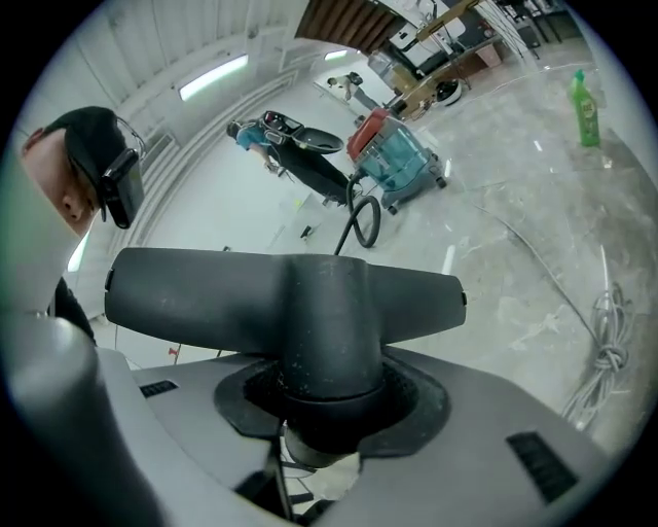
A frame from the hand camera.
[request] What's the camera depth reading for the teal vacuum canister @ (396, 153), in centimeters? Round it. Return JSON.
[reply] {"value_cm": 57}
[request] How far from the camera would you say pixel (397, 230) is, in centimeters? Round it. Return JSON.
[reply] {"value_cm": 71}
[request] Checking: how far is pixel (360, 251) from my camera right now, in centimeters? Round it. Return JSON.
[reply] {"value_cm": 89}
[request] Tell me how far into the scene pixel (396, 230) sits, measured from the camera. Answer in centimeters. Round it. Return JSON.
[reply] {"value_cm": 72}
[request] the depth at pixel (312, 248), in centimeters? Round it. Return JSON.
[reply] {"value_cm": 202}
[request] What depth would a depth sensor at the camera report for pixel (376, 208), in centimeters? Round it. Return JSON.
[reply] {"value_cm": 71}
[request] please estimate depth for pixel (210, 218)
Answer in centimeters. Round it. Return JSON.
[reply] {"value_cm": 231}
